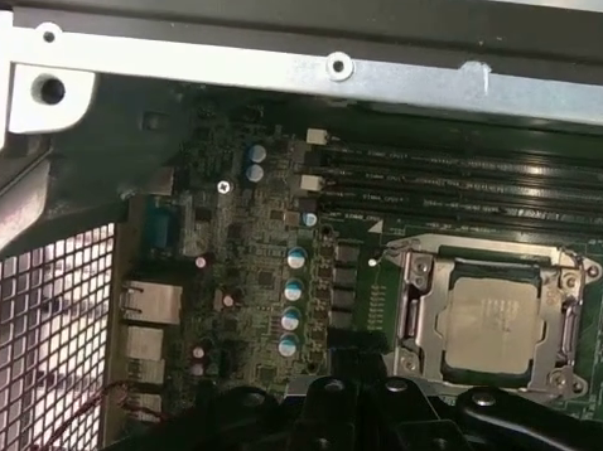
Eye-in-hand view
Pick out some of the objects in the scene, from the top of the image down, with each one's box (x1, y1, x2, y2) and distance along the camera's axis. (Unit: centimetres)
1. blue silver capacitor: [247, 144, 267, 164], 23.2 cm
2. silver CPU processor: [386, 234, 603, 402], 23.1 cm
3. blue silver capacitor: [286, 247, 307, 270], 23.1 cm
4. blue silver capacitor: [284, 278, 304, 302], 23.2 cm
5. blue silver capacitor: [280, 307, 302, 333], 23.2 cm
6. blue silver capacitor: [278, 335, 299, 358], 23.3 cm
7. silver screw: [385, 378, 407, 393], 11.8 cm
8. silver screw: [472, 392, 496, 407], 10.8 cm

